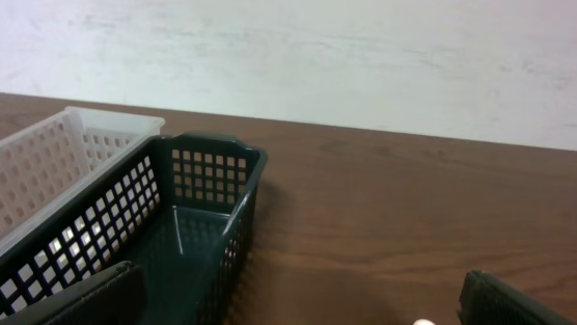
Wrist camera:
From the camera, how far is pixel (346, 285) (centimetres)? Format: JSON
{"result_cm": 30.9}
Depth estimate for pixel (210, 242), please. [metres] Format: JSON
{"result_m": 0.351}
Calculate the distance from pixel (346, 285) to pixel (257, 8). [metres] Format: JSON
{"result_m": 0.442}
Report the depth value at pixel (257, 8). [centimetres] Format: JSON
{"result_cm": 54.5}
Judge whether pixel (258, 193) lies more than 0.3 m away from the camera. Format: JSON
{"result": true}
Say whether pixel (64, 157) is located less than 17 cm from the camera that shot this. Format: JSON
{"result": false}
